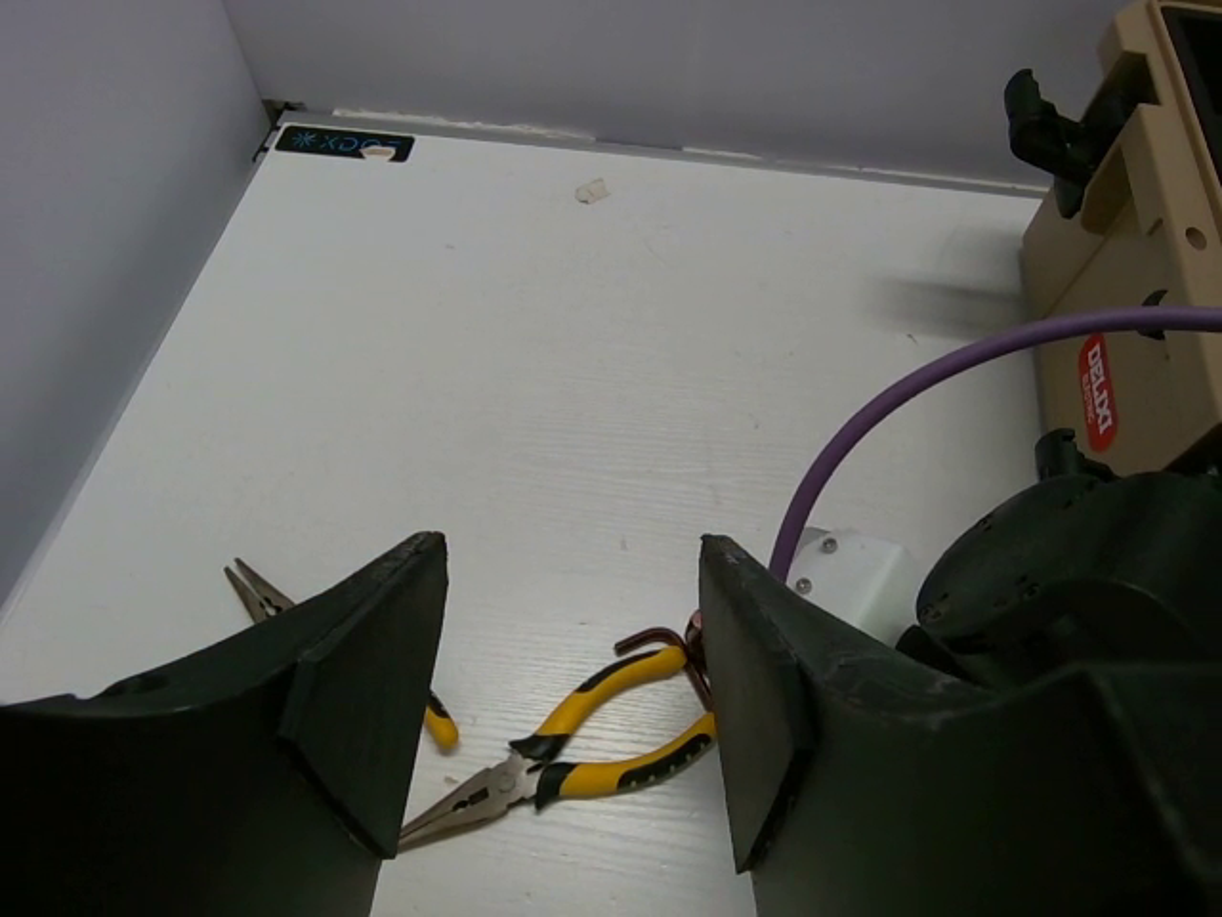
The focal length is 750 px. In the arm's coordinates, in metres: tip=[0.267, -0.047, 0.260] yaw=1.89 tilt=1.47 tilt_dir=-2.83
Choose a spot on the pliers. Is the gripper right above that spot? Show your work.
Pliers: pixel (260, 597)
Going straight down, the gripper lands at: (552, 786)
Gap right in the picture ≈ -0.161 m
Gap up in the picture ≈ 0.093 m
Picture right, in the arm's axes = (cos(yaw), sin(yaw)) = (cos(1.89), sin(1.89)) = (-0.314, 0.949)
Picture up, in the arm's axes = (-sin(yaw), cos(yaw)) = (-0.949, -0.314)
Move = gap right * picture right + gap up * picture up = -0.161 * (-0.314, 0.949) + 0.093 * (-0.949, -0.314) = (-0.038, -0.182) m
Target = tip + move = (0.267, -0.047) + (-0.038, -0.182) = (0.229, -0.229) m
Length of the move = sqrt((-0.038)^2 + (-0.182)^2) = 0.186 m
Lined up (within 0.02 m)? 0.186 >= 0.02, so no
